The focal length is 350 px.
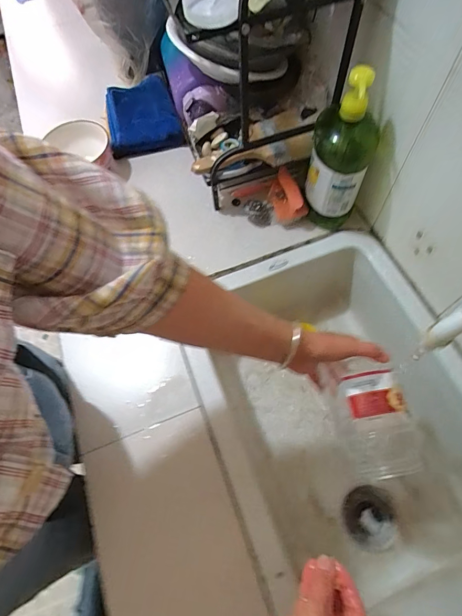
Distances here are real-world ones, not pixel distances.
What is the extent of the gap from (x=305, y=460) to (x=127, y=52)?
92.2cm

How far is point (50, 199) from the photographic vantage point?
232 millimetres

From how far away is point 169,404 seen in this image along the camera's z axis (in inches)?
21.99

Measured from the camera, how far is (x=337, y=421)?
1.741ft

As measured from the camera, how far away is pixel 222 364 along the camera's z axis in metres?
0.750

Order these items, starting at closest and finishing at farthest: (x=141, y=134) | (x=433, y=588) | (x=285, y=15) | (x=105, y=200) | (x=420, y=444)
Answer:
1. (x=105, y=200)
2. (x=285, y=15)
3. (x=433, y=588)
4. (x=420, y=444)
5. (x=141, y=134)

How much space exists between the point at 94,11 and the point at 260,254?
610 mm

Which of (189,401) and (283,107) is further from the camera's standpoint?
(283,107)

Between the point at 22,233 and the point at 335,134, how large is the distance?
48.8 centimetres

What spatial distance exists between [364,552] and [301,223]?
0.583 m

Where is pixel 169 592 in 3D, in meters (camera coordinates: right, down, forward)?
(-0.088, 0.402, 0.523)

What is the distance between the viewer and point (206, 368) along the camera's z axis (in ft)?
1.881

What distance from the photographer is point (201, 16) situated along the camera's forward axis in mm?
413

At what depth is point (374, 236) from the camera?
0.659m

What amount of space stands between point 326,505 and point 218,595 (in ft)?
0.758

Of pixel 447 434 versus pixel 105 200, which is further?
pixel 447 434

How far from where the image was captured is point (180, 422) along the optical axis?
546 millimetres

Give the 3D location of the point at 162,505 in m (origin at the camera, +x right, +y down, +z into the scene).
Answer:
(-0.107, 0.308, 0.572)

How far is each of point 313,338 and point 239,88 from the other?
494 millimetres

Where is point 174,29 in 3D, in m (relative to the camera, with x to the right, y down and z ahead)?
(-0.094, -0.461, 0.566)

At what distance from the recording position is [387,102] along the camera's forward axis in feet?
1.984

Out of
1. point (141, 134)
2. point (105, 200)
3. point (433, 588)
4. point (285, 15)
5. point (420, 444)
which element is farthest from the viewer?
point (141, 134)

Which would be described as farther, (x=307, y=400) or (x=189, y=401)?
(x=307, y=400)
